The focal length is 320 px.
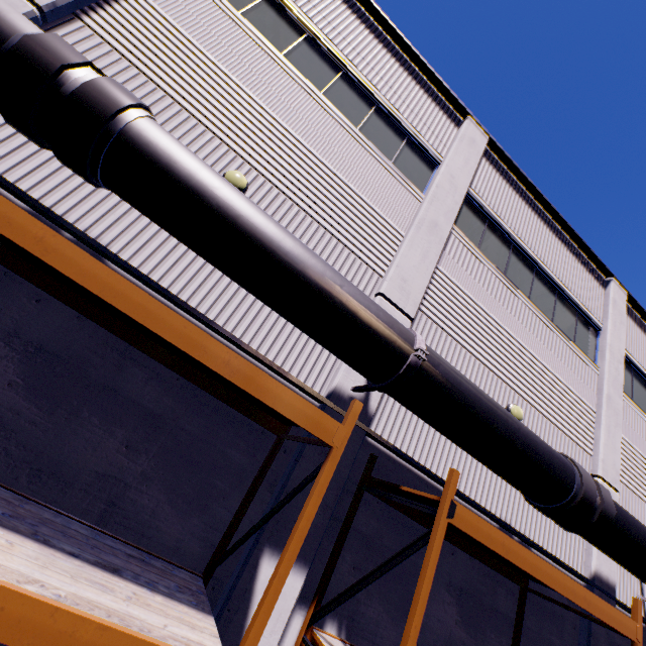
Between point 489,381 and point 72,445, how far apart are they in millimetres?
8063

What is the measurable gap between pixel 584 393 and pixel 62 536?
40.0 ft

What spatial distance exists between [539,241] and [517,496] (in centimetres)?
774

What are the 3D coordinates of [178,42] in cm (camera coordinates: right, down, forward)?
(-272, -527, 607)

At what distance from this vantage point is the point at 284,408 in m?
3.37

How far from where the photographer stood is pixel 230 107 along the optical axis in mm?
6266

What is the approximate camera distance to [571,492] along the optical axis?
18.9 feet

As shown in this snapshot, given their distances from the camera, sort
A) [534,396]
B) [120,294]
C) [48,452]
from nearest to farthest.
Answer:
[120,294], [48,452], [534,396]

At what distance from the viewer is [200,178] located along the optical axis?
3.91m

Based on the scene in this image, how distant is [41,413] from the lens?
395cm

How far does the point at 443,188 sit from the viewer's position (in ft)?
27.7

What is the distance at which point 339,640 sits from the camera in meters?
4.76

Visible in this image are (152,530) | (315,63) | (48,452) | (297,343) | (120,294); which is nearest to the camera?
(120,294)

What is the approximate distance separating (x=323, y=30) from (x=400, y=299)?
710 cm

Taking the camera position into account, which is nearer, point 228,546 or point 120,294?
point 120,294

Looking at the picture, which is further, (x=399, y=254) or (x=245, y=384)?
(x=399, y=254)

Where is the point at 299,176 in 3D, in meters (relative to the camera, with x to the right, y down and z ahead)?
(-0.49, -3.02, 6.64)

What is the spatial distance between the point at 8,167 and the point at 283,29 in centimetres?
666

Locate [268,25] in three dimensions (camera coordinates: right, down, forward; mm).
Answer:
(-1242, -6838, 7430)

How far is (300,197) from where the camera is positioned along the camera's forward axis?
6520 millimetres

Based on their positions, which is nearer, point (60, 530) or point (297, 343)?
point (60, 530)

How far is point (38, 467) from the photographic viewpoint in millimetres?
3826

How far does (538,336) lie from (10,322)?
1128 cm
